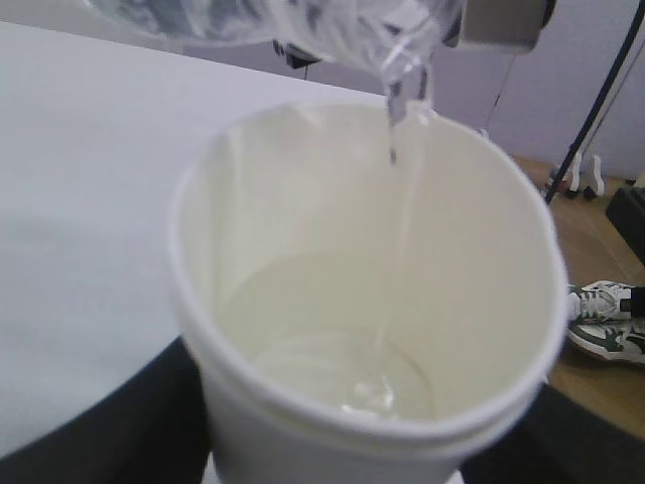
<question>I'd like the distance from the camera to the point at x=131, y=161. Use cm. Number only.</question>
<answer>33.7</answer>
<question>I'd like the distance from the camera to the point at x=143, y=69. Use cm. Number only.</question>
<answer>46.1</answer>
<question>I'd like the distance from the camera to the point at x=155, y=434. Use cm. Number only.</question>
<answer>7.1</answer>
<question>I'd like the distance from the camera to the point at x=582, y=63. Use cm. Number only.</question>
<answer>192.5</answer>
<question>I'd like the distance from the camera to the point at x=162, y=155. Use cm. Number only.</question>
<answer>34.9</answer>
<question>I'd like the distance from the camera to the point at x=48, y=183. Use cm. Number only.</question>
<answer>30.0</answer>
